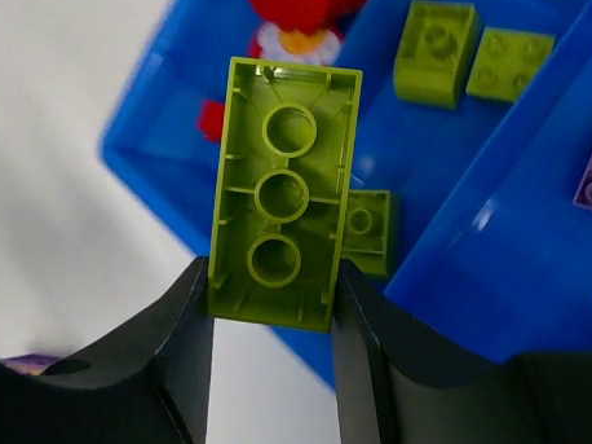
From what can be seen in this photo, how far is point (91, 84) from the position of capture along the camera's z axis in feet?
1.339

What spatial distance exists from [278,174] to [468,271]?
160 millimetres

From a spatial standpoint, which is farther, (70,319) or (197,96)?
(70,319)

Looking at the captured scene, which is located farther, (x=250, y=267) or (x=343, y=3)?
(x=343, y=3)

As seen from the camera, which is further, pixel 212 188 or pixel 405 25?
pixel 212 188

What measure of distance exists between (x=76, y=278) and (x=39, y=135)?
0.137 metres

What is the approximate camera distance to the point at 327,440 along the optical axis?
291 millimetres

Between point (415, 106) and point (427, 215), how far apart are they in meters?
0.059

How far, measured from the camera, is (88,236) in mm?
397

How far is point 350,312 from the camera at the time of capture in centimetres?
10.4

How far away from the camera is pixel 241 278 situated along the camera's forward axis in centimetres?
13.4

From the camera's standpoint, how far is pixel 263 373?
0.313 meters

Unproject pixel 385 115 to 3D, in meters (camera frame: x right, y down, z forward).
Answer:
(0.049, -0.059, 0.279)

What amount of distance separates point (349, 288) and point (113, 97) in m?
0.339

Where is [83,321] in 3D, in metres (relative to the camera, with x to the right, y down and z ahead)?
(-0.165, 0.077, 0.393)

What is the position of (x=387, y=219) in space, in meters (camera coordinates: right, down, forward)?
(0.045, -0.001, 0.254)

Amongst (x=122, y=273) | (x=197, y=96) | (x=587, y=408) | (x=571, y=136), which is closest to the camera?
(x=587, y=408)

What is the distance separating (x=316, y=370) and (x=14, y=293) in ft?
1.130

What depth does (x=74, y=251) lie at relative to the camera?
404mm

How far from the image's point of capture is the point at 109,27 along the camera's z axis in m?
0.402

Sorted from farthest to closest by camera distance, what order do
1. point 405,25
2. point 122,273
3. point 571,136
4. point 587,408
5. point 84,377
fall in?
point 122,273 → point 405,25 → point 571,136 → point 84,377 → point 587,408

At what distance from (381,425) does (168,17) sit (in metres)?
0.242

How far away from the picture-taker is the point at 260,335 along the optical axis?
31.6 cm
